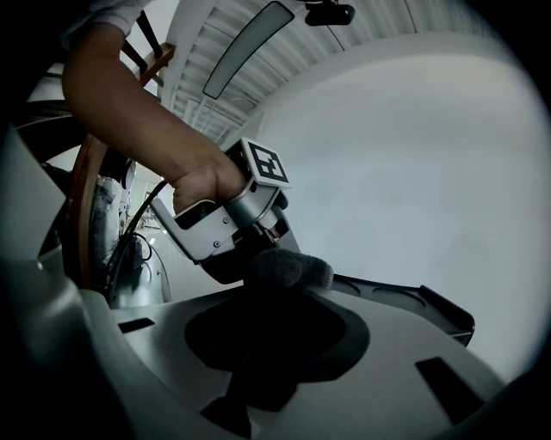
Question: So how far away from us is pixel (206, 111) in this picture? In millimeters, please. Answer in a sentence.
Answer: Pixel (206, 111) sits 1386mm from the camera.

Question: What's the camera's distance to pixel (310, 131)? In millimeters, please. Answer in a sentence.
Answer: Relative to the camera, pixel (310, 131) sits at a depth of 695mm.

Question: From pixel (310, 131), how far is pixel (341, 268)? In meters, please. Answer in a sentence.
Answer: In the real scene, pixel (310, 131) and pixel (341, 268) are separated by 0.777m, point to point.

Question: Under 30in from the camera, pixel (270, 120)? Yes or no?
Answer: No.

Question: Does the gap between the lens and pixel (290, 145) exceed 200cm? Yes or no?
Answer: No.

